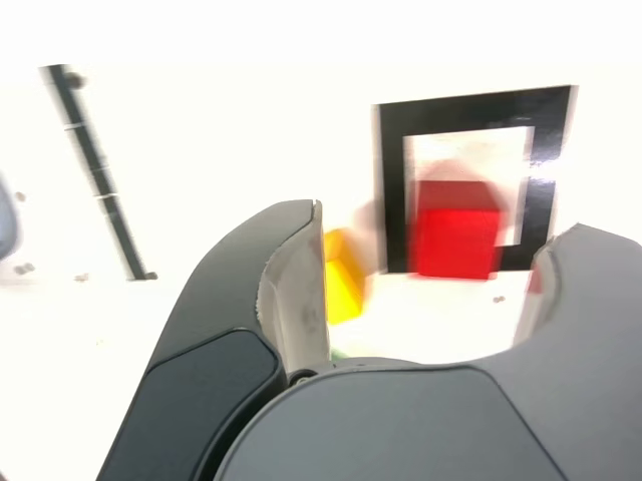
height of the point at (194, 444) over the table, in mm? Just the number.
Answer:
189
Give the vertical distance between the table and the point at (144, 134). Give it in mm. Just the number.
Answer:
0
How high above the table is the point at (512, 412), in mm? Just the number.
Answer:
182
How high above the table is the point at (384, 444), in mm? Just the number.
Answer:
188
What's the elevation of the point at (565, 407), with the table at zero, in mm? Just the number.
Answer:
180
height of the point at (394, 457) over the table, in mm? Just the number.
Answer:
189
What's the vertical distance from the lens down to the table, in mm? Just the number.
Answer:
222
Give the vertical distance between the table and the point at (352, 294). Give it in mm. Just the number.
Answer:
30
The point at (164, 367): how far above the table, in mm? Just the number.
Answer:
176
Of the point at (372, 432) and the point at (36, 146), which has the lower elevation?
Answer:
point at (36, 146)
